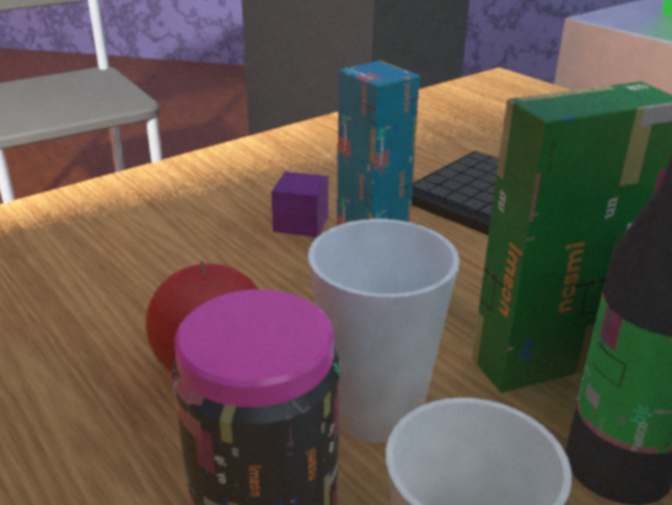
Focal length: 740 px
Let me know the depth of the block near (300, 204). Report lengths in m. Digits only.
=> 0.649
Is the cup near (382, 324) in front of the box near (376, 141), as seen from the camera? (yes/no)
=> Yes.
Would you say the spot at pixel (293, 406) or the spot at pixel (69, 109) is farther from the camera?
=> spot at pixel (69, 109)
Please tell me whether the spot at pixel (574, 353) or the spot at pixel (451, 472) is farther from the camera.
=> spot at pixel (574, 353)
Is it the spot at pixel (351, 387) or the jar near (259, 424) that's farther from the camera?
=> spot at pixel (351, 387)
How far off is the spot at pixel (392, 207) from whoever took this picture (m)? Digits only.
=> 0.534
